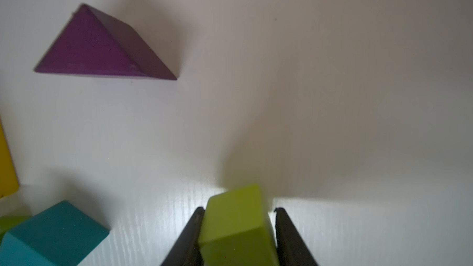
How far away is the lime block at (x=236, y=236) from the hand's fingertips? About 1.1in.
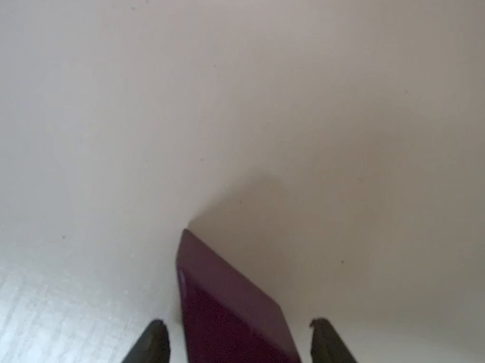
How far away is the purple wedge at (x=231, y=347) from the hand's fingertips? About 0.9in.
